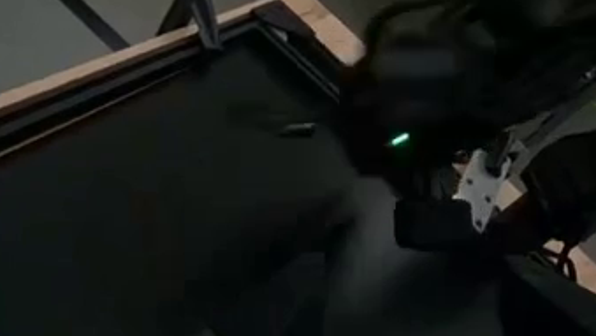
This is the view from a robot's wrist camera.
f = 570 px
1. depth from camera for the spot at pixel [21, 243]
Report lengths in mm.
About 368 mm from the camera.
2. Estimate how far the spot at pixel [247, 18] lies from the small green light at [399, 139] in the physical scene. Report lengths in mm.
Around 334 mm, point to point.
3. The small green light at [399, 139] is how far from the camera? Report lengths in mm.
353 mm.
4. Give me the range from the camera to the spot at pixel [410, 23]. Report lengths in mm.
Around 358 mm.
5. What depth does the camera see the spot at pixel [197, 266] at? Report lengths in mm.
Around 422 mm.
